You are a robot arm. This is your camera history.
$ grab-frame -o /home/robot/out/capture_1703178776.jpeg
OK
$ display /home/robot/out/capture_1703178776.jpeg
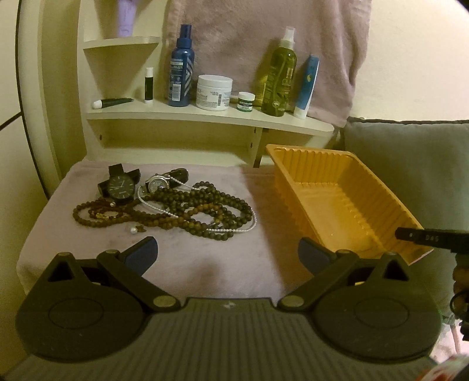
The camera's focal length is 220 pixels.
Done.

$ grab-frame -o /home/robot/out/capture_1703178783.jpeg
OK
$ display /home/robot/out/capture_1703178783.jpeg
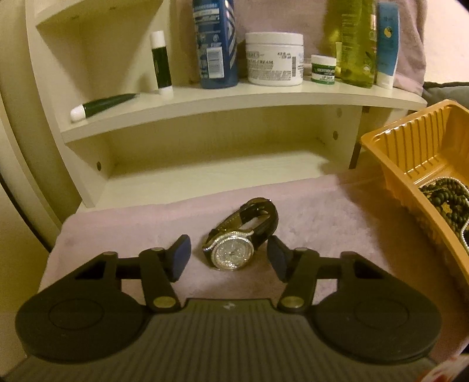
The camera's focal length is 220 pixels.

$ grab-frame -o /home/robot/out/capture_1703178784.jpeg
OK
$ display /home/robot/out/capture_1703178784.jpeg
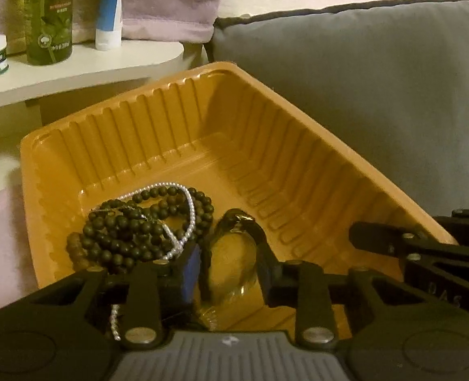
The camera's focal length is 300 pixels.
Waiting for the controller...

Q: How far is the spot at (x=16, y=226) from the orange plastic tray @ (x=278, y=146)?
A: Best guess: 23.3 centimeters.
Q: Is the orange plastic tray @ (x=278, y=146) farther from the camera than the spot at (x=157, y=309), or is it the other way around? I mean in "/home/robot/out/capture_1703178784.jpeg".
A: The orange plastic tray @ (x=278, y=146), it's more distant.
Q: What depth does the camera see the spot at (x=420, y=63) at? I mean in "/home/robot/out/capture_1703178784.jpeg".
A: 21.8 centimeters, roughly.
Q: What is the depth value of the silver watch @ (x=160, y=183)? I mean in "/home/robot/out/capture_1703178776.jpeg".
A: Close to 31.0 centimeters.
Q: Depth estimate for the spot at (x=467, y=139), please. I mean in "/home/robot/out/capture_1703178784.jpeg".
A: Approximately 21.5 centimeters.
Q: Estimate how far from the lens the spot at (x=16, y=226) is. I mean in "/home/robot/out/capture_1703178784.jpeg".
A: The spot at (x=16, y=226) sits about 20.7 centimeters away.
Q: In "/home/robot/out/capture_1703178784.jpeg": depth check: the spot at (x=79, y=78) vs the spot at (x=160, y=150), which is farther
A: The spot at (x=160, y=150), I'd say.
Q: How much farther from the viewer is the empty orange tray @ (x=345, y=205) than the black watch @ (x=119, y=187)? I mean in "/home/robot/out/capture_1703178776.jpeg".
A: Something like 8.7 centimeters.
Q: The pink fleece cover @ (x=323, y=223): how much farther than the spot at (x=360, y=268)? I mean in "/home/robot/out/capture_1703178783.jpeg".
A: Around 10.4 centimeters deeper.
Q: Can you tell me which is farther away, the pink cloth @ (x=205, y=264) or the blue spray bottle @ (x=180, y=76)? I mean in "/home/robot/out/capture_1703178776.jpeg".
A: That's the blue spray bottle.
